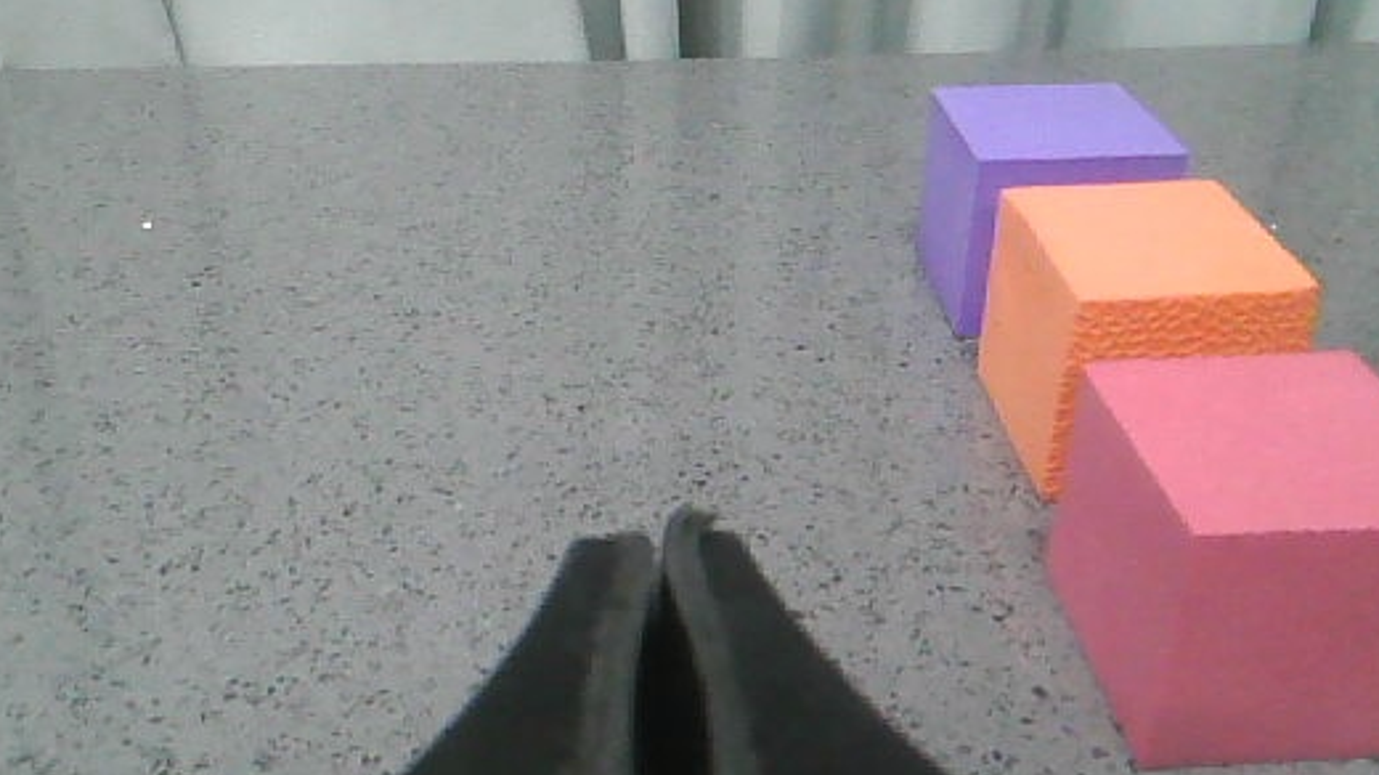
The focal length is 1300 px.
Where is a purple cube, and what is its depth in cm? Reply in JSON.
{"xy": [995, 136], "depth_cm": 38.7}
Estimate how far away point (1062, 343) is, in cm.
31.3
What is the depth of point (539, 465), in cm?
34.5
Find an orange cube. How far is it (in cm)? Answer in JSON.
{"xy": [1117, 269], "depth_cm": 31.2}
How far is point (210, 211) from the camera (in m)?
0.49
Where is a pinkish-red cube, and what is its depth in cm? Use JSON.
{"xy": [1276, 548], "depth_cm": 22.8}
